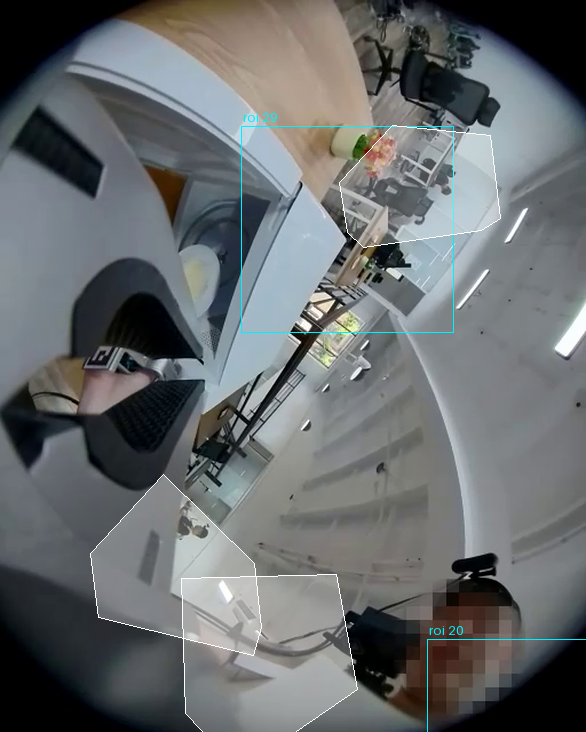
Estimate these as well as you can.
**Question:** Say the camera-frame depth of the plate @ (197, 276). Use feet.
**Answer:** about 1 ft

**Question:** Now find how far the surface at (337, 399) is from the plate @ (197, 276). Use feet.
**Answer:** about 22 ft

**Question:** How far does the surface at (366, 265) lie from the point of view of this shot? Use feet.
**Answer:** about 6 ft

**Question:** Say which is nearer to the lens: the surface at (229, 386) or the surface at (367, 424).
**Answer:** the surface at (229, 386)

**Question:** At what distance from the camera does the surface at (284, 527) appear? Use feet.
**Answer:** about 13 ft

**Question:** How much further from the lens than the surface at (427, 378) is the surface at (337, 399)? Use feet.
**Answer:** about 17 ft

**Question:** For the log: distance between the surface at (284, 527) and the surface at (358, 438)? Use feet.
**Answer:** about 12 ft

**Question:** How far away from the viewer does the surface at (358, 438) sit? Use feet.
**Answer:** about 15 ft

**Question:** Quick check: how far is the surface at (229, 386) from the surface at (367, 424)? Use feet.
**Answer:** about 17 ft

